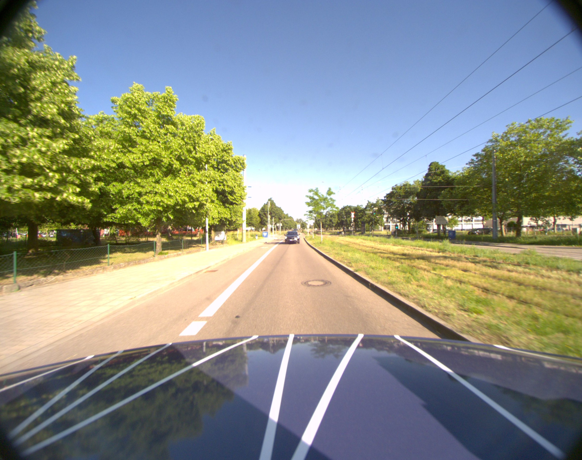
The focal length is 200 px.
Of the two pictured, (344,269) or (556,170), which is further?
(556,170)

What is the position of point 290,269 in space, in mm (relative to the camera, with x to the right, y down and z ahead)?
(-73, 1616, 8972)

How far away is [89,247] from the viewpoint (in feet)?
57.8

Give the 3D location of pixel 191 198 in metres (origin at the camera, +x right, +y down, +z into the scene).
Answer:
(-4.96, -1.64, 10.08)

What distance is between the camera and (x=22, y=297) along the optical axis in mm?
5173

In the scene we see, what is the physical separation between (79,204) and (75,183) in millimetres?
683

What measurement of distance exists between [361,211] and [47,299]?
76.8 meters

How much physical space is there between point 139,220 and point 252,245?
1313cm

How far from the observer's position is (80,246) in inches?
754

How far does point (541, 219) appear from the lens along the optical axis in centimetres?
2222

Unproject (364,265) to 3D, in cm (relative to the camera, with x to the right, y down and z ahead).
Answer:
(309, 141, 868)

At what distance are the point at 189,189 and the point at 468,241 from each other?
36.6 metres

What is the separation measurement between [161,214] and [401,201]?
52.4 metres

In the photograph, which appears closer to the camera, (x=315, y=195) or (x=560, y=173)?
(x=315, y=195)

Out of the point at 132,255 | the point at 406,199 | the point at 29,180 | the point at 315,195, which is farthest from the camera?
the point at 406,199

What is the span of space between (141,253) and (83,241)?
13.9m

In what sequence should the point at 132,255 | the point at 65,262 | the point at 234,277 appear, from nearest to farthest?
the point at 234,277 < the point at 65,262 < the point at 132,255

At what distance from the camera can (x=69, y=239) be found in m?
17.9

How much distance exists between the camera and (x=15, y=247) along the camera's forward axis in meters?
18.8

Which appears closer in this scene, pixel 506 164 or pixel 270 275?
pixel 270 275

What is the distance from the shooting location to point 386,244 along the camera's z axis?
75.9 feet

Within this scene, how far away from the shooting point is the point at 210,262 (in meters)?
11.0

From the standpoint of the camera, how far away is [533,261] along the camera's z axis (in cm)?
1021
